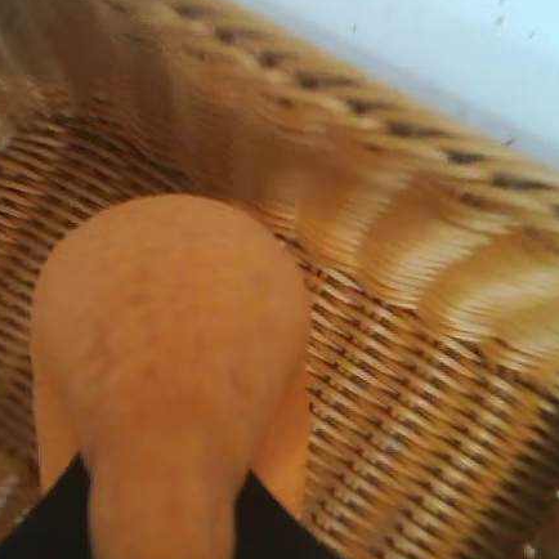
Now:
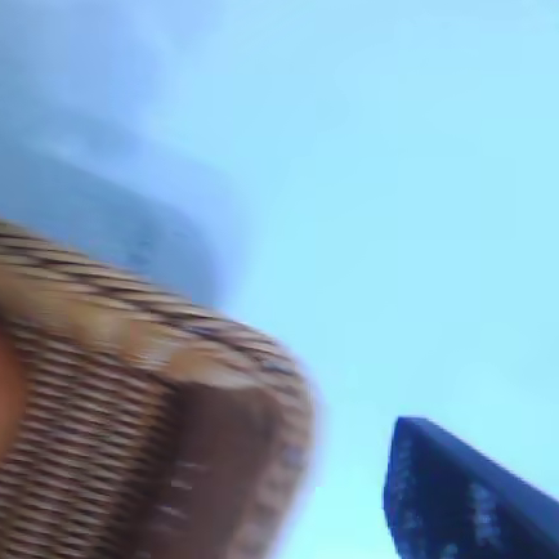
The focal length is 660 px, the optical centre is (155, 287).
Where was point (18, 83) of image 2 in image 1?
out of view
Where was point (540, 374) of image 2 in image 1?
out of view
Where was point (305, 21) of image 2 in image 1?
out of view
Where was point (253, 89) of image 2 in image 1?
out of view
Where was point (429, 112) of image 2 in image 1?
out of view
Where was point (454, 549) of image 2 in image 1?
on the gripper
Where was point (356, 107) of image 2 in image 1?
out of view
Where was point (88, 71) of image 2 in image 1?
out of view
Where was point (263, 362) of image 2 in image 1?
out of view
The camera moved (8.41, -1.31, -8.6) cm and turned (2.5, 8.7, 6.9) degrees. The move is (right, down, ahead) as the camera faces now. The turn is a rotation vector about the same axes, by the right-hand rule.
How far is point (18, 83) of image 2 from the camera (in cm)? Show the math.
Match in image 1: out of view, so can't triangulate
Depth by eye ≈ 31.4 cm
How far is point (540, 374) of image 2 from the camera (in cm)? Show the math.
Match in image 1: out of view, so can't triangulate
Depth by eye ≈ 32.1 cm
